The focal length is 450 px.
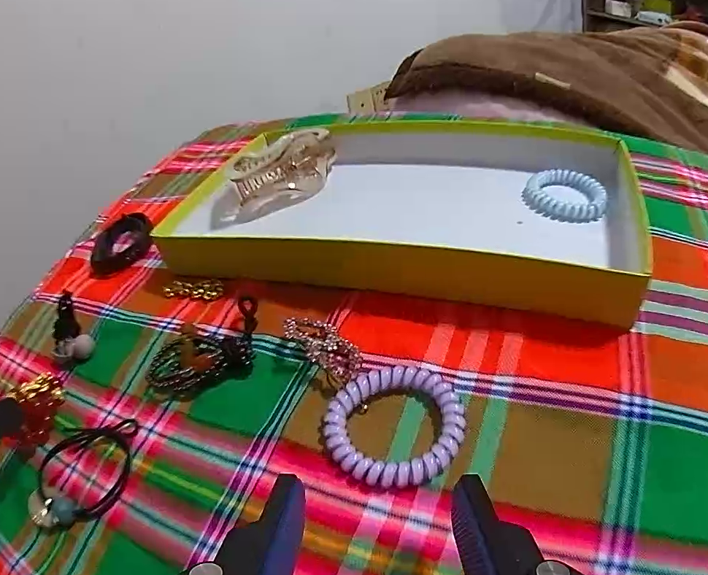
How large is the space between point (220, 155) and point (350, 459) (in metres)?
0.374

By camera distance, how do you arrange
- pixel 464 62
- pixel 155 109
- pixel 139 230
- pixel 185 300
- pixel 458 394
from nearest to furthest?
pixel 458 394 < pixel 185 300 < pixel 139 230 < pixel 464 62 < pixel 155 109

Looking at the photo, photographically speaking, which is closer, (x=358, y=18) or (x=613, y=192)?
(x=613, y=192)

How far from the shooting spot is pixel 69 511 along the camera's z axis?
6.17 inches

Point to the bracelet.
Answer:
(39,400)

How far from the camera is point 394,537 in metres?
0.134

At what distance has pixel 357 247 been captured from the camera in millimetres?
208

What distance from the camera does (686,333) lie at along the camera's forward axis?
0.167 meters

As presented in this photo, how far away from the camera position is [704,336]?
164 mm

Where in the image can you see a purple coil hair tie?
(393, 426)

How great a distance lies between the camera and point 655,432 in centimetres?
13.7

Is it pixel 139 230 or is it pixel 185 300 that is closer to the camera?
pixel 185 300

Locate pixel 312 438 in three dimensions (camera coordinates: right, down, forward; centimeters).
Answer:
(-1.7, 5.9, 17.0)

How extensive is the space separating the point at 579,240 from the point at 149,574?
0.264 meters

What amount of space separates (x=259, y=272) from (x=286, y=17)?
38.17 inches

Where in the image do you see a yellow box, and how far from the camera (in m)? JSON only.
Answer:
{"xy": [401, 265], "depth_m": 0.206}

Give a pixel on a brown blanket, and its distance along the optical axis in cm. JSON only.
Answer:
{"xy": [634, 76], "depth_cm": 45.9}

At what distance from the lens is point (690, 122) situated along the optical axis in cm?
41.7

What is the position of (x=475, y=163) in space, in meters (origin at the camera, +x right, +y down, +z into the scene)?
(0.085, -0.092, 0.307)

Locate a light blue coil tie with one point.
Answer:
(565, 196)

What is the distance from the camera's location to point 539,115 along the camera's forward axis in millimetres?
410

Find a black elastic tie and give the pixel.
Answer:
(87,470)
